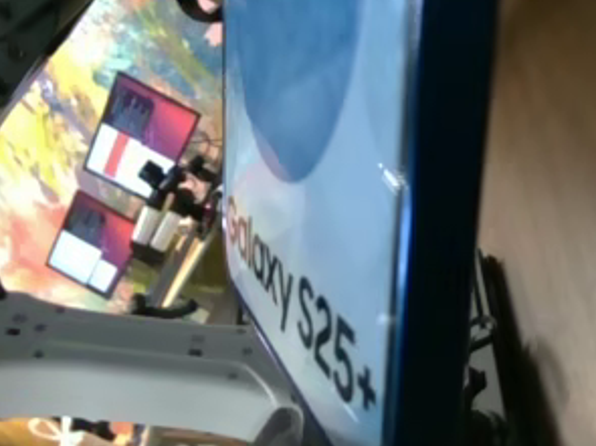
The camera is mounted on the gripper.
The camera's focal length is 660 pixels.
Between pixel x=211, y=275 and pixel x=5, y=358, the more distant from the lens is pixel x=211, y=275.
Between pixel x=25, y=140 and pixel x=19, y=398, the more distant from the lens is pixel x=25, y=140.
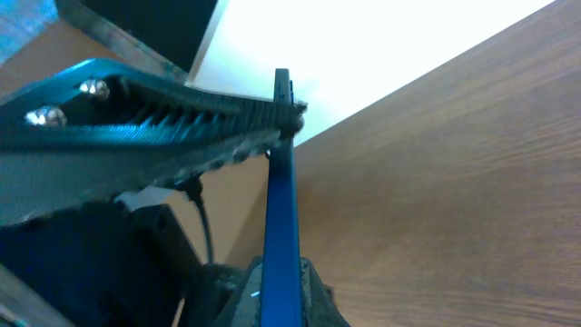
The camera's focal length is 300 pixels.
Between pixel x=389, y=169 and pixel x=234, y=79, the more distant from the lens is pixel x=234, y=79.
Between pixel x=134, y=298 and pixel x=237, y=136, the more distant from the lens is pixel x=134, y=298.
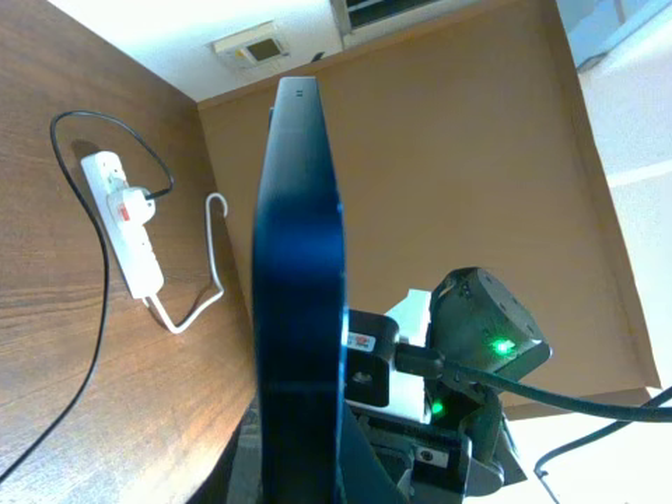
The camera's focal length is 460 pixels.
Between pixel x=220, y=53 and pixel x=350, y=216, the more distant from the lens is pixel x=350, y=216.
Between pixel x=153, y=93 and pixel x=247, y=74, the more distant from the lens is pixel x=247, y=74.
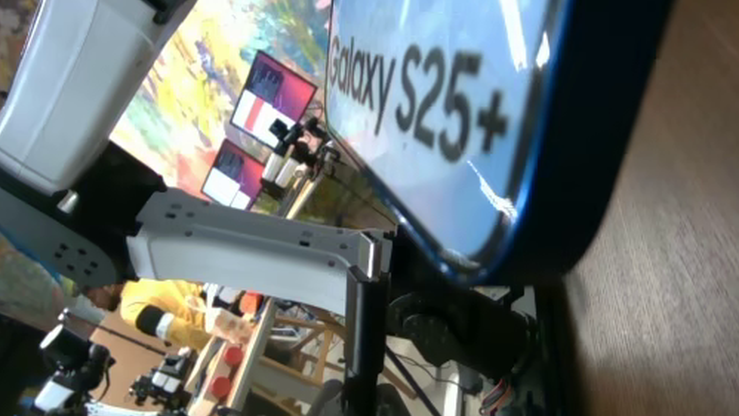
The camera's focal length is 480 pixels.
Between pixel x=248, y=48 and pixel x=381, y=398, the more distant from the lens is pixel x=248, y=48.
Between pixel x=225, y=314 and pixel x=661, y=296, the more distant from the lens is pixel x=225, y=314.
